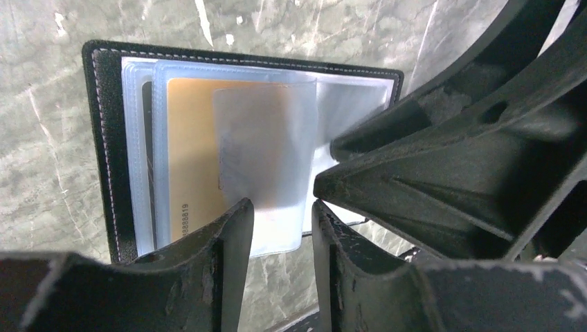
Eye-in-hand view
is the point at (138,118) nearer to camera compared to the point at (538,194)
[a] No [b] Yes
[a]
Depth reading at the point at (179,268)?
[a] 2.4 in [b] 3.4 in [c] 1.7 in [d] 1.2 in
[a]
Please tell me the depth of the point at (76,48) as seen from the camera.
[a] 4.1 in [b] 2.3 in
[a]
